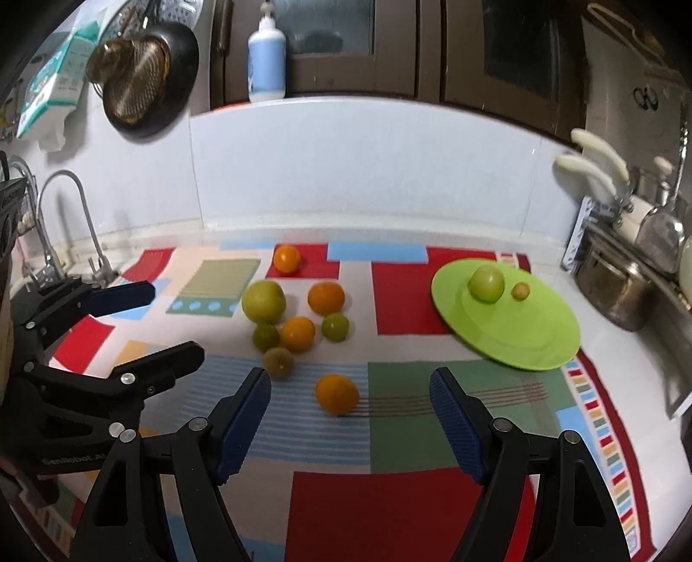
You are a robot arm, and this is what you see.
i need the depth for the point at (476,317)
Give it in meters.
Roughly 0.300 meters.
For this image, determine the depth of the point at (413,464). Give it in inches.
Roughly 6.6 inches.
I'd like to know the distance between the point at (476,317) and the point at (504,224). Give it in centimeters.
Roughly 23.0 centimeters.
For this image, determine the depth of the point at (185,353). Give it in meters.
Roughly 0.117 meters.
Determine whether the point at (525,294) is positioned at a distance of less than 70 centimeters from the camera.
Yes.
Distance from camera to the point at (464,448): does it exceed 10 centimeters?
No.
